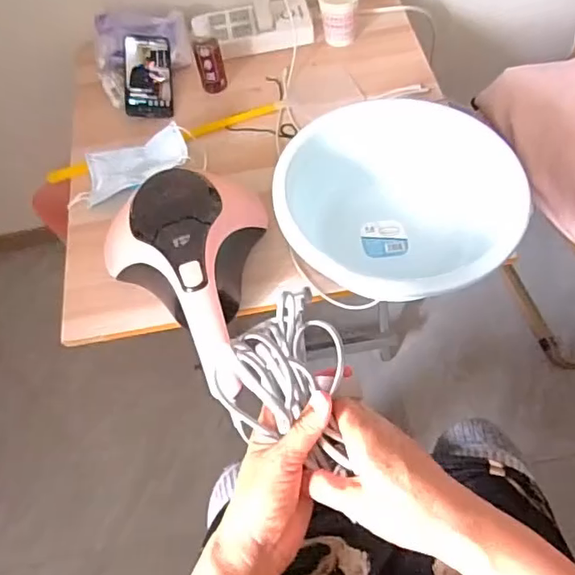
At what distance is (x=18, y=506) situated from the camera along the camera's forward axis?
3.868 ft

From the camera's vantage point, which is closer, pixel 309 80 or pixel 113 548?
pixel 309 80

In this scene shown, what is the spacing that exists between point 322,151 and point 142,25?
46.7cm

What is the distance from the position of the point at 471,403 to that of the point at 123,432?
81.2 centimetres

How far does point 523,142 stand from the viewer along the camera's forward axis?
0.92 metres

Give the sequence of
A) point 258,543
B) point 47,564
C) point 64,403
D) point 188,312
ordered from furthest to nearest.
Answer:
point 64,403 > point 47,564 > point 188,312 > point 258,543

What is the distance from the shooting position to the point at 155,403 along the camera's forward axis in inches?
48.28

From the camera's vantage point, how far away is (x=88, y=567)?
3.640ft

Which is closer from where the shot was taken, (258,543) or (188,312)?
(258,543)

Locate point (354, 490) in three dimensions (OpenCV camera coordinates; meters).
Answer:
(0.045, 0.136, 0.354)

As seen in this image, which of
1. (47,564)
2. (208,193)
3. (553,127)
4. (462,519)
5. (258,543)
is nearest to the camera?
(462,519)

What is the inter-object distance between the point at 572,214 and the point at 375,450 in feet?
2.21

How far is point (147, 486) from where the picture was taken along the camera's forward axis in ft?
3.81

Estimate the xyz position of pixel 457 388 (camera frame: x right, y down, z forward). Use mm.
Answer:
(404, 240, 1256)

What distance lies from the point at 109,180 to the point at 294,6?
45.8 centimetres

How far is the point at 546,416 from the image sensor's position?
118.9 cm

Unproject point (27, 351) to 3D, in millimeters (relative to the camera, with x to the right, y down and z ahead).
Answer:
(-666, 164, 1356)

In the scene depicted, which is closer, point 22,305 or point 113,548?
point 113,548

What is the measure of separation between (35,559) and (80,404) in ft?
1.09

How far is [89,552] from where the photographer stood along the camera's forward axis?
112.2 cm

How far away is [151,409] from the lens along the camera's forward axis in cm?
122.3

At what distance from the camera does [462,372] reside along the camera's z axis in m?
1.25

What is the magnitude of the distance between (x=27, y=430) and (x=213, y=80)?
932mm
